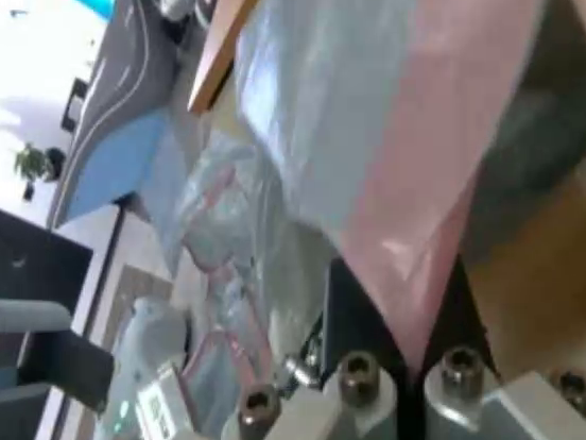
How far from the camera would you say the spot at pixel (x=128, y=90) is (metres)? 4.658
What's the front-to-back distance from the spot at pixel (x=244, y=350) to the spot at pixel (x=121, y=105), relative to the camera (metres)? 3.817
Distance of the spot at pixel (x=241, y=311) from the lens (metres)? 0.915
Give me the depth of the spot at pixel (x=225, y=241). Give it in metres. 1.027
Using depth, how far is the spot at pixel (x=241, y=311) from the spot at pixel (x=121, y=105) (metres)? 4.106
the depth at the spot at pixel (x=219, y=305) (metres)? 1.043
